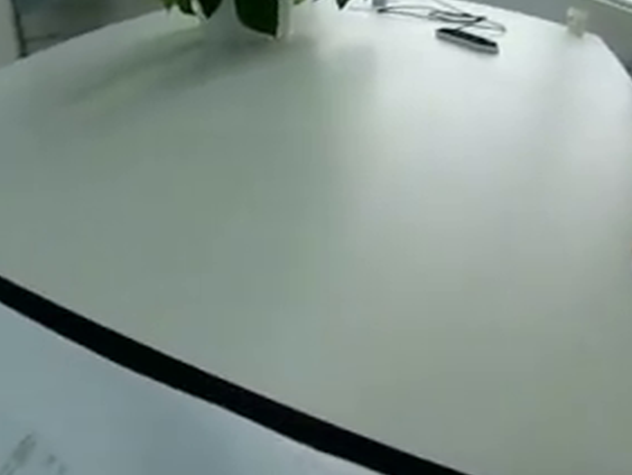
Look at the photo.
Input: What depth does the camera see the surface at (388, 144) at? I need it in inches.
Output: 13.4 inches
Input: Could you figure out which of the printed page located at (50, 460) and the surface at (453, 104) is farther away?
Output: the surface at (453, 104)
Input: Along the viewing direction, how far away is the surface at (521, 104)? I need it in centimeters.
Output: 45.5 centimeters
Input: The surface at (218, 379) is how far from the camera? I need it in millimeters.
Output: 166 millimeters
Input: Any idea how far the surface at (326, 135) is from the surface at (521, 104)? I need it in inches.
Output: 9.5 inches
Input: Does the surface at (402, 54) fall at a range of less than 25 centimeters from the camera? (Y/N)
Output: N
